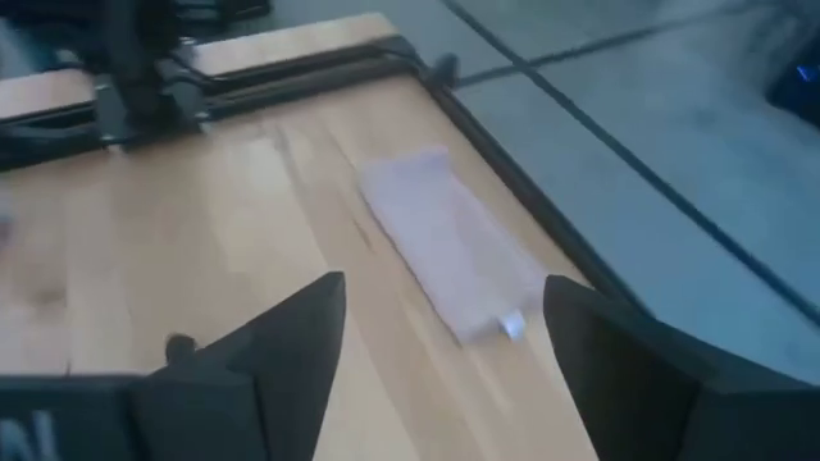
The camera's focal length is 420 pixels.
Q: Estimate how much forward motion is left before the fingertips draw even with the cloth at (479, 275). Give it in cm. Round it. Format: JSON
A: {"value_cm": 28}
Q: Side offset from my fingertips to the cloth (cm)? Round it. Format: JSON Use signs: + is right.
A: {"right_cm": 6}
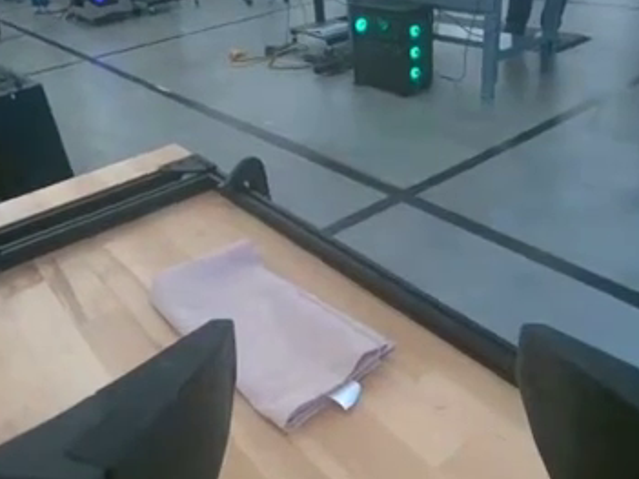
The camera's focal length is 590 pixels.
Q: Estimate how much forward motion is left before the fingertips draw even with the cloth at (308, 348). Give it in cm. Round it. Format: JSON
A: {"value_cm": 34}
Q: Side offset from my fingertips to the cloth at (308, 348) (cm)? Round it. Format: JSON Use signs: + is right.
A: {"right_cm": -2}
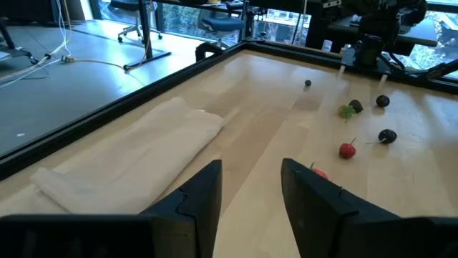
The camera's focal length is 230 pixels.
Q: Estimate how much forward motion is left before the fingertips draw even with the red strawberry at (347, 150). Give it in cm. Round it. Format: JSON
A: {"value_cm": 21}
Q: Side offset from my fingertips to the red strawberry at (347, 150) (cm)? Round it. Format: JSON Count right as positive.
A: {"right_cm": 16}
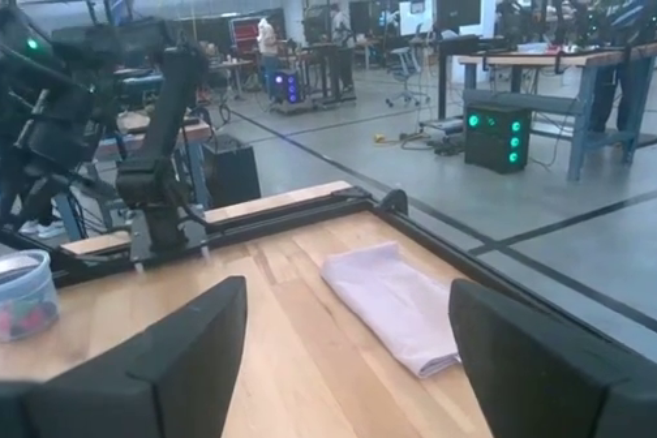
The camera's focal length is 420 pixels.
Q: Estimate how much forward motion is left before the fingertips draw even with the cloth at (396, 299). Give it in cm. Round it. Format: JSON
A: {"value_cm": 35}
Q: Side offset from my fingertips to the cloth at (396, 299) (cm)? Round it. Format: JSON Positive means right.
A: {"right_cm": 9}
